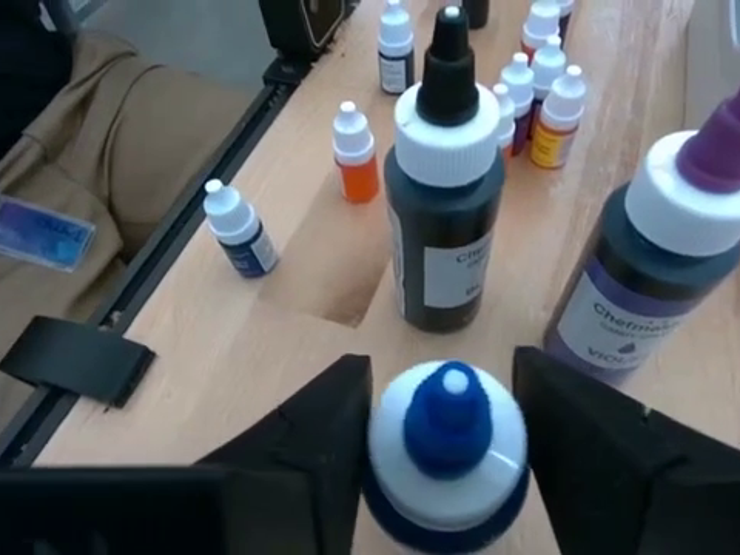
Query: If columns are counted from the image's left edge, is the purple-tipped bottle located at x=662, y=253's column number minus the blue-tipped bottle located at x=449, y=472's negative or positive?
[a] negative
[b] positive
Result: b
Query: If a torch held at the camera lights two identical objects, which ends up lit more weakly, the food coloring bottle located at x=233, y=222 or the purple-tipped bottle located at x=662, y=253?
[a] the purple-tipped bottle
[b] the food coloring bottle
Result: b
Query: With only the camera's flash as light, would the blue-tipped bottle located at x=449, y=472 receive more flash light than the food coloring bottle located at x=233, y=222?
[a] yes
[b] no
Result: a
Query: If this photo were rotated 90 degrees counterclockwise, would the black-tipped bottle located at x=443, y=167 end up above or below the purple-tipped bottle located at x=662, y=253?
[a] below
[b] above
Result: a
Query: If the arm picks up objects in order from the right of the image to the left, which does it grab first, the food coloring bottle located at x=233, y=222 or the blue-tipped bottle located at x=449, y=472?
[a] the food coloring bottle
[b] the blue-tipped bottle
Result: b
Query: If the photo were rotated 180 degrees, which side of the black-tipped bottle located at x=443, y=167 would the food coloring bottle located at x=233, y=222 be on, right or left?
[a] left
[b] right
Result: b
